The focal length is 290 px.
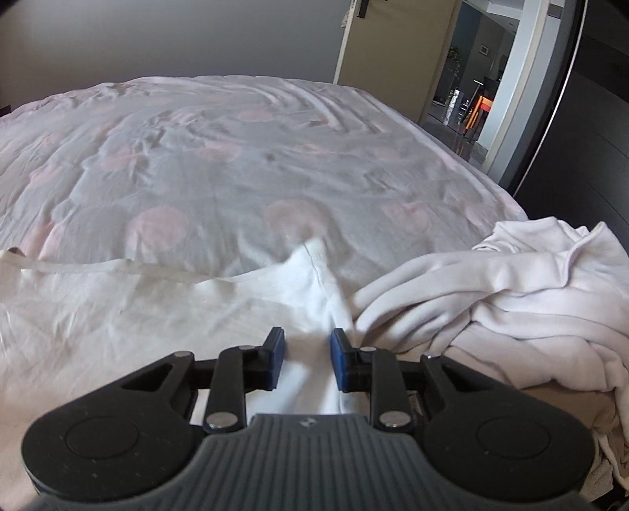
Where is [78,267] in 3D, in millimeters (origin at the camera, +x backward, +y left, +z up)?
(-207, 208, -2)

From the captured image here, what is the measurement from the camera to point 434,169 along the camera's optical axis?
50.8cm

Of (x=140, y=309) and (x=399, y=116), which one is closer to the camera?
(x=140, y=309)

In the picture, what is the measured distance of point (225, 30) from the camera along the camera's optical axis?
3.958 ft

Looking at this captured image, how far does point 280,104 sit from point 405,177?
37.0cm

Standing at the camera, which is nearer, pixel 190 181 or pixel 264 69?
pixel 190 181

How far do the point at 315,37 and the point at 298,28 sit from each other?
0.111 m

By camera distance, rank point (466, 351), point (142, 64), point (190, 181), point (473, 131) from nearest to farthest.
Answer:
point (466, 351)
point (190, 181)
point (142, 64)
point (473, 131)

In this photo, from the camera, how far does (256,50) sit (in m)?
1.336

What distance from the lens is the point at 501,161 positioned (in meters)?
1.313

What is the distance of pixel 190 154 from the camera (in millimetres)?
385

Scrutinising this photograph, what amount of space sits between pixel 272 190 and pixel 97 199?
0.225 meters

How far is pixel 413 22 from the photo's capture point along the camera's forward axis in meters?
1.285

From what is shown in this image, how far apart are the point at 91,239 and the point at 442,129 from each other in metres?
3.752

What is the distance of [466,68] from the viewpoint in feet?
12.239

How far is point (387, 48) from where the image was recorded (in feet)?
4.574

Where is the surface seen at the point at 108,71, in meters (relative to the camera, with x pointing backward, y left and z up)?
(-1.128, 1.162, 1.122)

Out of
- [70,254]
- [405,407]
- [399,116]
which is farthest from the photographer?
[399,116]

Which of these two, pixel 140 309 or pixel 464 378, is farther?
pixel 140 309

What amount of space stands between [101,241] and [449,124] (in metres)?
4.151

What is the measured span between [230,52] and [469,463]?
1836 mm

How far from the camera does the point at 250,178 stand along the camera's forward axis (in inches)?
14.18

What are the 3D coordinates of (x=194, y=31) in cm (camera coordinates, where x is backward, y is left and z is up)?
(-115.7, 63.9, 129.6)
